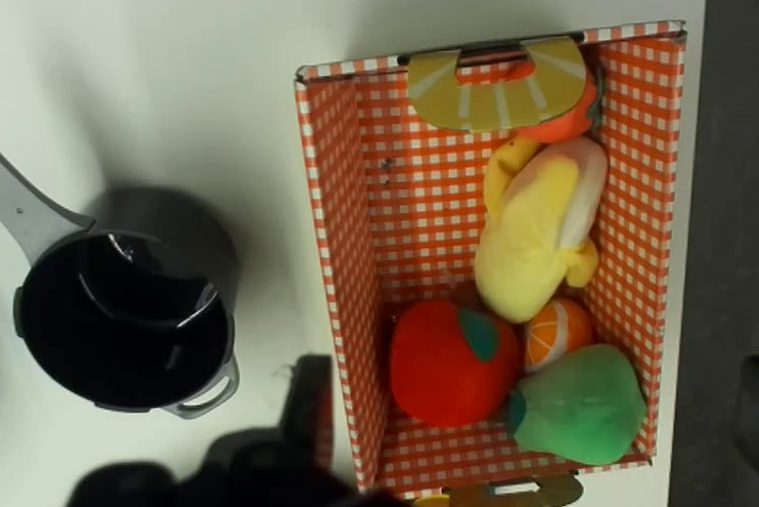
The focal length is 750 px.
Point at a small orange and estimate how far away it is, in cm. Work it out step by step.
Position in the image: (556, 332)
Edge pixels: (525, 343), (587, 314)
Apparent span = sqrt((587 - 525)^2 + (343 - 314)^2) = 68 px
True span: about 4.3 cm
Distance from the camera = focal length * true span / apparent span = 750 * 4.3 / 68 = 47.4 cm
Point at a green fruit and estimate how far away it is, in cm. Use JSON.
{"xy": [583, 405], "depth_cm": 41.8}
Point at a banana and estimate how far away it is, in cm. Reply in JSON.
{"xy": [532, 236], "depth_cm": 41.5}
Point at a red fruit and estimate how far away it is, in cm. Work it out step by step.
Position in the image: (454, 365)
Edge pixels: (389, 357), (521, 370)
Apparent span = sqrt((521 - 389)^2 + (370 - 357)^2) = 133 px
True span: about 8.2 cm
Distance from the camera = focal length * true span / apparent span = 750 * 8.2 / 133 = 46.2 cm
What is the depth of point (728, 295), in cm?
144.9
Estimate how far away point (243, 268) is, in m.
0.492
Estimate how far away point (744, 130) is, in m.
1.293
